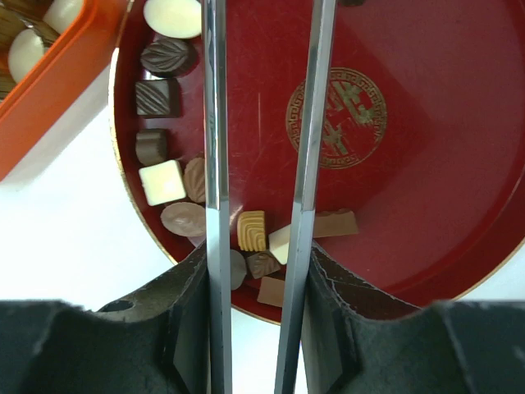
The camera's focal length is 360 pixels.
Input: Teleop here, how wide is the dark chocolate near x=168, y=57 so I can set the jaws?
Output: roughly 0.025 meters
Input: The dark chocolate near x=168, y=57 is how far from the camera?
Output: roughly 0.231 meters
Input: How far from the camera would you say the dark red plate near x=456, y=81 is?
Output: roughly 0.242 meters
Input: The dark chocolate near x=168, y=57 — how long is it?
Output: roughly 0.036 meters
